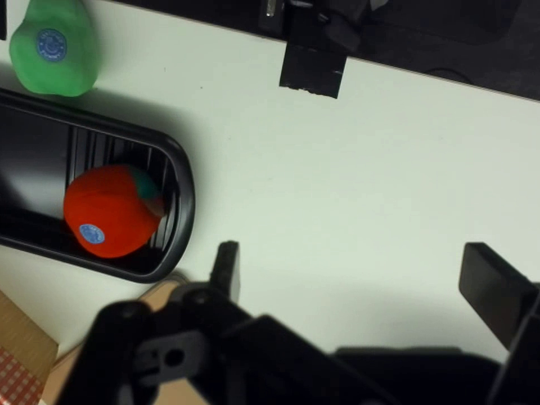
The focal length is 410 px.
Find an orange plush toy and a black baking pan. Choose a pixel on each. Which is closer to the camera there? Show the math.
Orange plush toy: pixel (113, 200), depth: about 31.9 cm
Black baking pan: pixel (8, 144), depth: about 39.6 cm
Depths: 31.9 < 39.6
Closer to the camera: orange plush toy
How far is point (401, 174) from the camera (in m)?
0.357
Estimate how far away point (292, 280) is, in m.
0.407
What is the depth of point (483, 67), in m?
0.891
